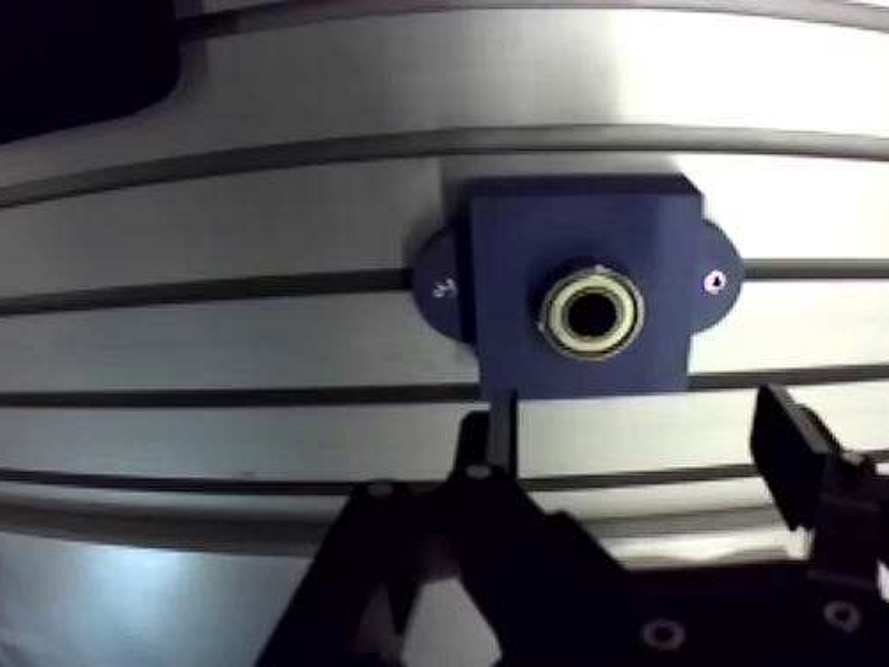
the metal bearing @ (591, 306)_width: 3.2 cm
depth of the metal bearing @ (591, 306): 22.6 cm
